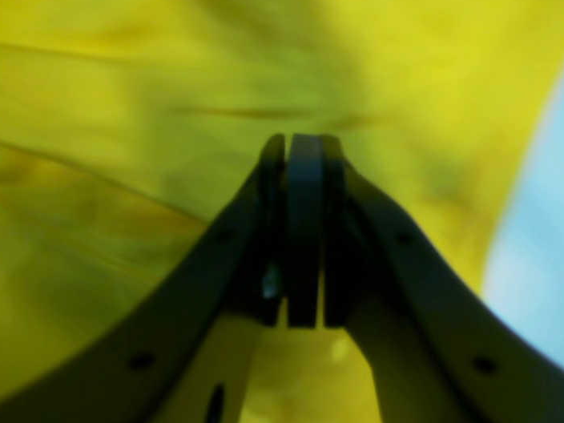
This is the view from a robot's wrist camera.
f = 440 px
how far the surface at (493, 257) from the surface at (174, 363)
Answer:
13.4 centimetres
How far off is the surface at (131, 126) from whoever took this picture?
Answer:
15.0 centimetres
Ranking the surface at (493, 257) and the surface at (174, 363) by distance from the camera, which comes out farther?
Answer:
the surface at (493, 257)
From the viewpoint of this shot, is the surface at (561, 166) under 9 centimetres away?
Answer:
no
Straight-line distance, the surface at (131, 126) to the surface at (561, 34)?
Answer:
14.9 centimetres
